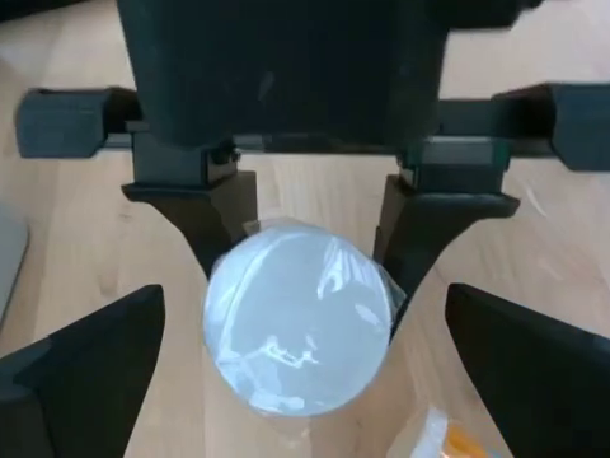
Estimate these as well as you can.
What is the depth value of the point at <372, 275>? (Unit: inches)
About 4.0 in.
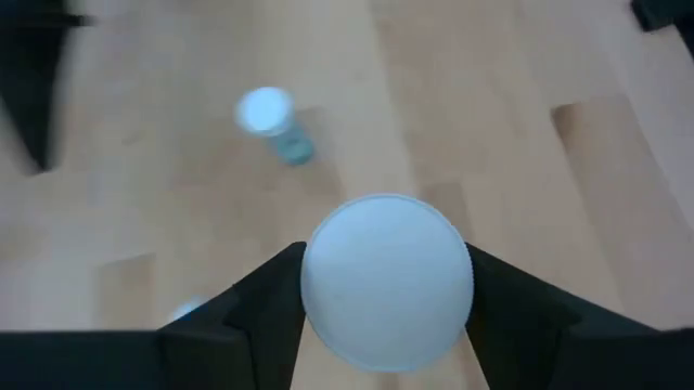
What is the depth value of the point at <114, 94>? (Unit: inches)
About 11.1 in.
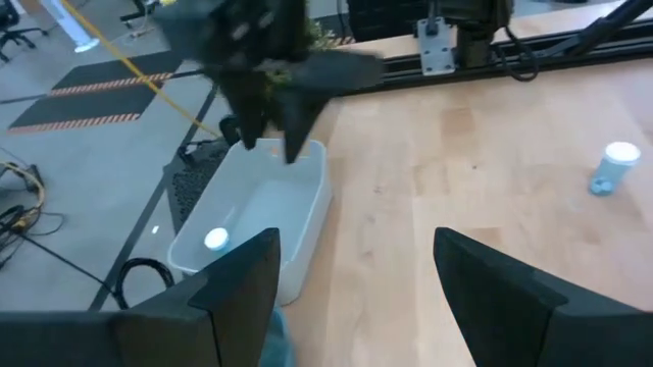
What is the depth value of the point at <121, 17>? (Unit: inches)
About 152.8 in.
